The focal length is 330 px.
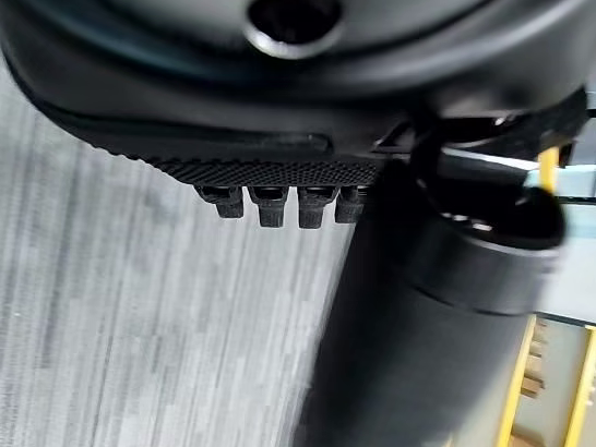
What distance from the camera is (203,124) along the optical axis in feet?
0.20

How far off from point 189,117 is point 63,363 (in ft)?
2.25

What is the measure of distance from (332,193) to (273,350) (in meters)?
1.01

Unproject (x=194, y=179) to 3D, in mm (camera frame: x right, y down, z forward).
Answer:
(-29, -13, 96)

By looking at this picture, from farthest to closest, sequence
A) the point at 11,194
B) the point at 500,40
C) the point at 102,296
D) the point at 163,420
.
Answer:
the point at 163,420, the point at 102,296, the point at 11,194, the point at 500,40

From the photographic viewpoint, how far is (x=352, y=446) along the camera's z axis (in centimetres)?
6.8

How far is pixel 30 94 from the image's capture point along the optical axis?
62mm

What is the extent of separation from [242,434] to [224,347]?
343 mm

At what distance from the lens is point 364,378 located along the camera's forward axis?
0.07 m

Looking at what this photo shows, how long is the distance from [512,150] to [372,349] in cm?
4.5

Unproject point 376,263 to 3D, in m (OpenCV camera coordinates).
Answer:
(0.015, 0.008, 0.063)

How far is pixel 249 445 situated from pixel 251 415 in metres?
0.11

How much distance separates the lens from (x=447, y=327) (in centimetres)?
6.1

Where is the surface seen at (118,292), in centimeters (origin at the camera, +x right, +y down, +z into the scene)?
(-34.2, 13.3, 62.4)

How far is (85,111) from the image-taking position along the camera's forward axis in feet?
0.19

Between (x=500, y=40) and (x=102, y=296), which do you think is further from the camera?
(x=102, y=296)

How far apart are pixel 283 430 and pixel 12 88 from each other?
1.22 meters

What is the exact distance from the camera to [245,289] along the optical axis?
89.5cm

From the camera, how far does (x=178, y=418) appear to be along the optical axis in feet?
2.57

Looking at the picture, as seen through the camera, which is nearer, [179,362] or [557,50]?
[557,50]

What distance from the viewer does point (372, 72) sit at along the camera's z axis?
55 millimetres

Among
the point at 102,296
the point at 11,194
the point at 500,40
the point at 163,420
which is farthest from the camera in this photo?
the point at 163,420

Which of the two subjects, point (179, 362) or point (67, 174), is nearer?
point (67, 174)
